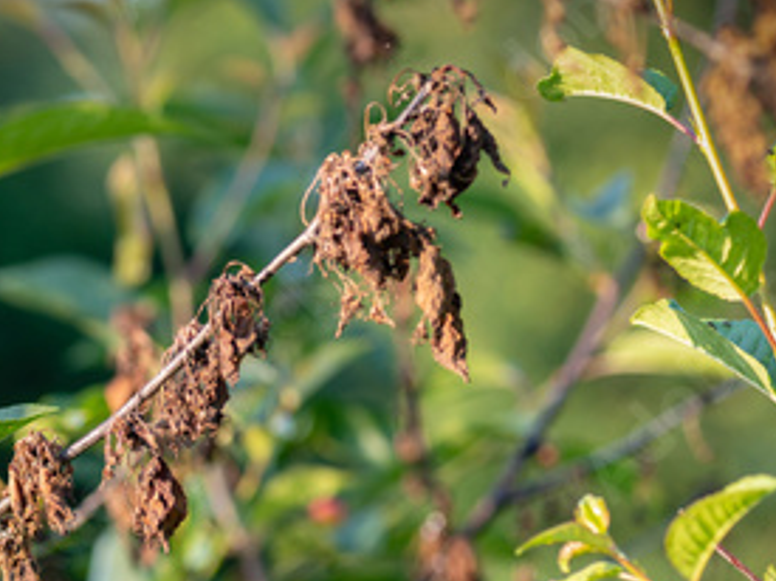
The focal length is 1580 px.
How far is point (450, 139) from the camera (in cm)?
38.1
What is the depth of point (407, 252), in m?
0.385
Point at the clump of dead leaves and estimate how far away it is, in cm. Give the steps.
Pixel: (382, 224)
Edge pixels: (382, 322), (438, 69)
Size in pixels = sqrt((438 - 382)**2 + (322 - 69)**2) = 259 px
Physical size ~ 6.3 cm
Depth = focal length * physical size / size in pixels = 1580 * 6.3 / 259 = 38.4 cm
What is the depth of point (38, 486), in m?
0.391
